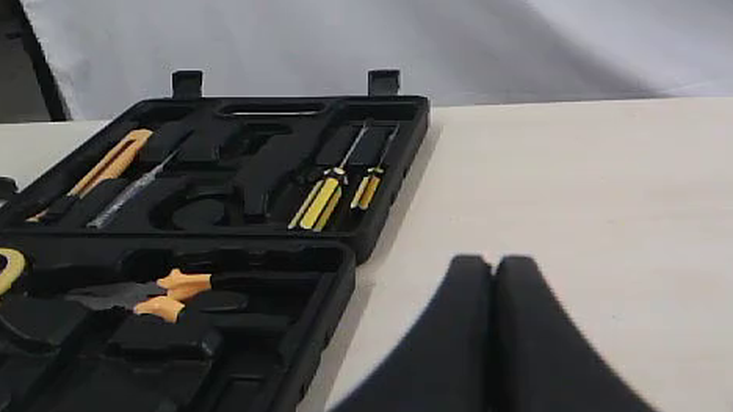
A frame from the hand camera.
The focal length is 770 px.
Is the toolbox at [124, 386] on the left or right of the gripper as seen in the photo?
The toolbox at [124, 386]? left.
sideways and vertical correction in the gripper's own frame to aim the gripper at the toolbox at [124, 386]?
Move the gripper 17.2 cm to the left and 18.5 cm down.
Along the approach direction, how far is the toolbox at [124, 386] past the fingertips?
Still 21.6 cm.
